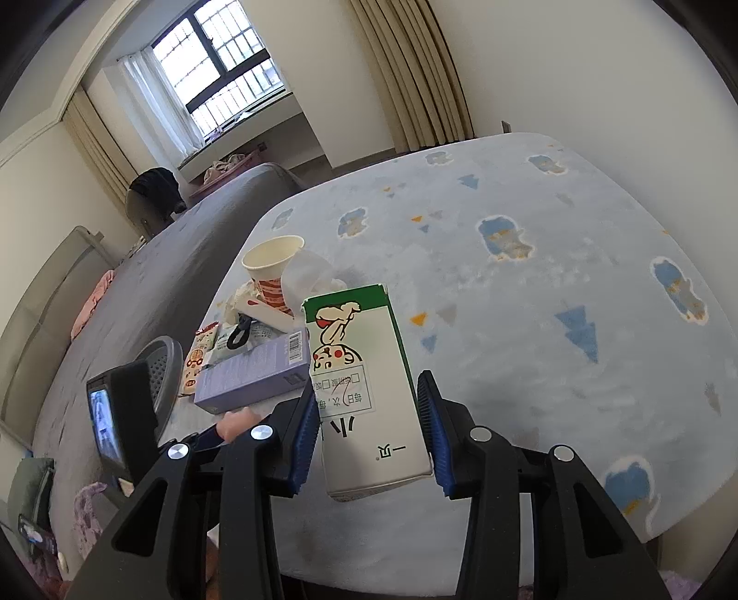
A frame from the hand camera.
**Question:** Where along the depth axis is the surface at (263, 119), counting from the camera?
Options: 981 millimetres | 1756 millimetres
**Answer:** 1756 millimetres

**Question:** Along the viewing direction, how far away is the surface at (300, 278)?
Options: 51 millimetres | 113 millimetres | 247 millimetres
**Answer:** 247 millimetres

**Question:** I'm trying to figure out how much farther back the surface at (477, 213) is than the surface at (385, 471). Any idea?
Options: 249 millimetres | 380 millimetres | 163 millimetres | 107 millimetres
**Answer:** 249 millimetres

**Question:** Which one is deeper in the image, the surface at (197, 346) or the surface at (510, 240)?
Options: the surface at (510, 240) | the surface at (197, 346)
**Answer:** the surface at (197, 346)

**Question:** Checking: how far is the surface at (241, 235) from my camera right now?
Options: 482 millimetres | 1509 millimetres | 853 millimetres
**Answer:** 853 millimetres

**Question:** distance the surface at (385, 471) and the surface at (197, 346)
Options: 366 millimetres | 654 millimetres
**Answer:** 366 millimetres

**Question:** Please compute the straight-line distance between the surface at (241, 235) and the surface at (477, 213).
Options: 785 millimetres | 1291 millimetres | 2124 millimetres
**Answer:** 785 millimetres

